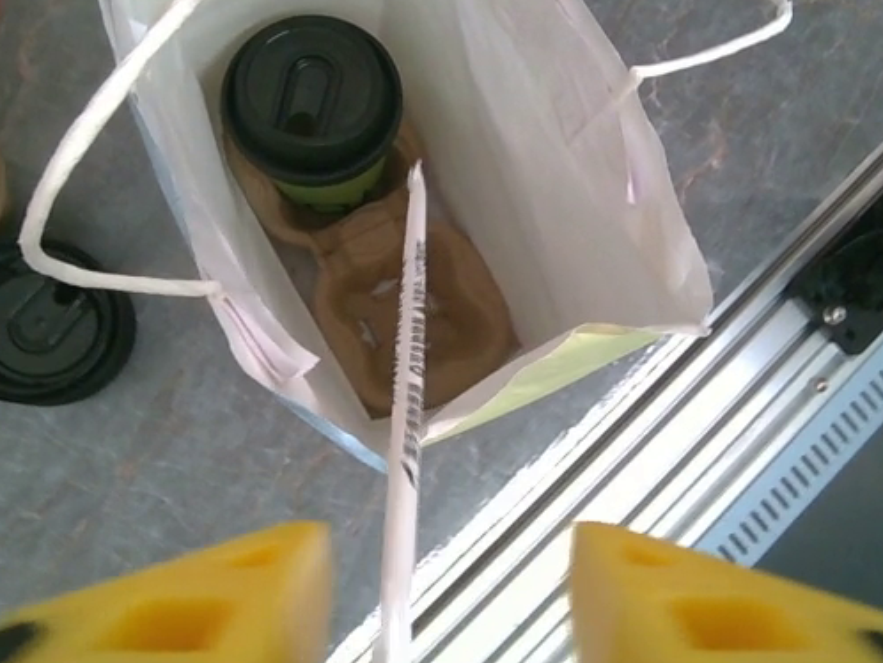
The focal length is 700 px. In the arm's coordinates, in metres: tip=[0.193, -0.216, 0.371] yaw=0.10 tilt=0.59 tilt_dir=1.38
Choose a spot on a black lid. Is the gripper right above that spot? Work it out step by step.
Black lid: at (29, 337)
Going straight down, the gripper lands at: (349, 411)
Offset right in the picture ≈ -0.179 m
Offset up in the picture ≈ 0.047 m
Picture right, in the arm's axes = (cos(yaw), sin(yaw)) = (cos(0.10), sin(0.10)) = (0.995, 0.100)
Picture up, in the arm's axes = (-sin(yaw), cos(yaw)) = (-0.100, 0.995)
Move = offset right × picture right + offset up × picture up = -0.179 × (0.995, 0.100) + 0.047 × (-0.100, 0.995) = (-0.183, 0.029) m
Target = tip + move = (0.193, -0.216) + (-0.183, 0.029) = (0.010, -0.187) m
Distance to move = √((-0.183)² + 0.029²) = 0.185 m
Lined up (within 0.02 m)? 0.185 ≥ 0.02, so no
